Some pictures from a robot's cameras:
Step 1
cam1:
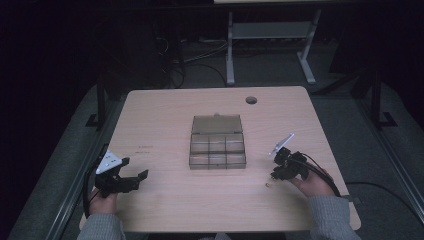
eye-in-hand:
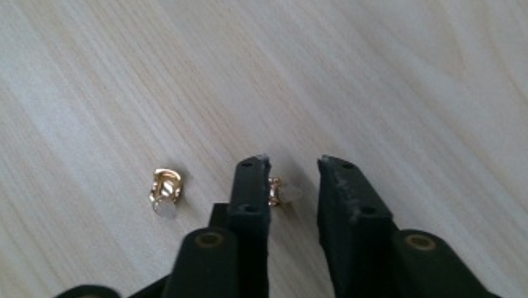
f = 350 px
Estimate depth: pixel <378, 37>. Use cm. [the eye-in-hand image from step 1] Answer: Approximately 12.6 cm
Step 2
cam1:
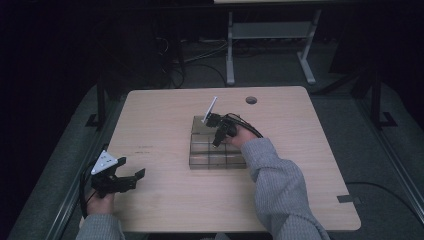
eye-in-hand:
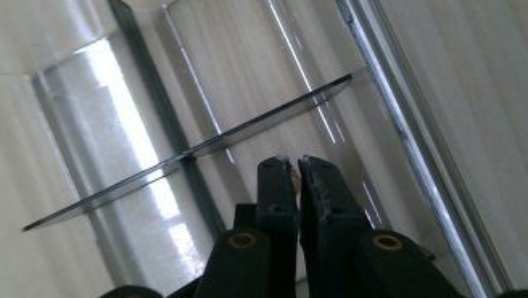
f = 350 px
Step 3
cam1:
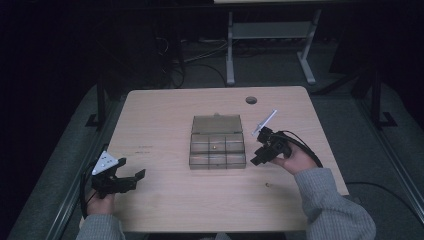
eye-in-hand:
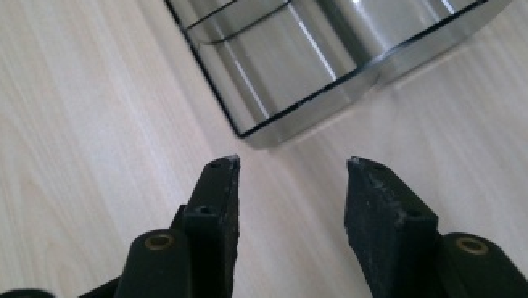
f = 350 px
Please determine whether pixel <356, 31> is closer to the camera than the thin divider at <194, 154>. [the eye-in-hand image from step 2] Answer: Yes
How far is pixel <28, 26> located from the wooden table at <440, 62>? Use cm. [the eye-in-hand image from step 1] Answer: Approximately 14.8 cm
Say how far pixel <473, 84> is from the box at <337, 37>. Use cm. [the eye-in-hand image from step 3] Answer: Approximately 6.6 cm
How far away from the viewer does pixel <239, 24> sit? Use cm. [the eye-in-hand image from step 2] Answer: Approximately 13.4 cm
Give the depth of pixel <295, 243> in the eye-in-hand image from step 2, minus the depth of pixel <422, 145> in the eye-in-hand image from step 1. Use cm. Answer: -4.9 cm
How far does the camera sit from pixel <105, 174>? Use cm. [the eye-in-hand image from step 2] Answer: Approximately 14.0 cm
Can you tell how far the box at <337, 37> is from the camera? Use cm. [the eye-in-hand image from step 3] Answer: Approximately 17.3 cm
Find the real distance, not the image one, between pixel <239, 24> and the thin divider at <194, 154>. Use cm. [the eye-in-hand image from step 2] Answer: Approximately 5.2 cm
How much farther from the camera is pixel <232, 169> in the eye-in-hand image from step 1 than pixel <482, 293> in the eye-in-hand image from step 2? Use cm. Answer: 3.4 cm
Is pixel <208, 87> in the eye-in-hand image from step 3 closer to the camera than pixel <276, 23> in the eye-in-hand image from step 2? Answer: No
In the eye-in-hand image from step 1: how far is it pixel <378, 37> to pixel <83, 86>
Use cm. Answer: Approximately 10.7 cm
